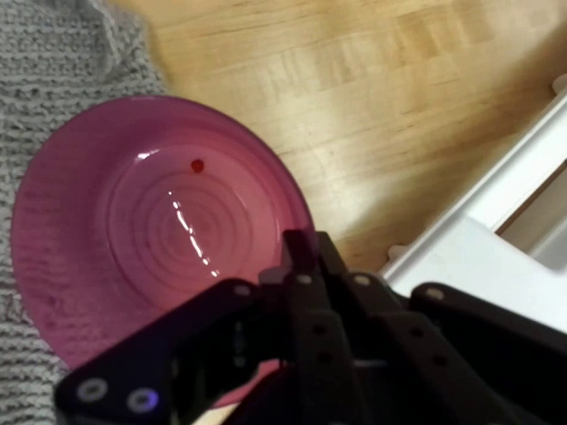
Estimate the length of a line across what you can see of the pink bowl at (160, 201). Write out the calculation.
Real size ≈ 11.8 cm
Edges: (14, 270), (268, 148)
Size in pixels = √((268 − 14)² + (270 − 148)²) = 282 px
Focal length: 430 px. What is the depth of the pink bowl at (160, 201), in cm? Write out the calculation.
Depth = focal length × real size / size in pixels = 430 × 11.8 / 282 = 18.0 cm
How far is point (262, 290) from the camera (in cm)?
12.7
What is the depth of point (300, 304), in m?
0.113
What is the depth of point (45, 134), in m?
0.208
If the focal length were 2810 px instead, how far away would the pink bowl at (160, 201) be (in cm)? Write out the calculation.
Depth = focal length × real size / size in pixels = 2810 × 11.8 / 282 = 117.6 cm
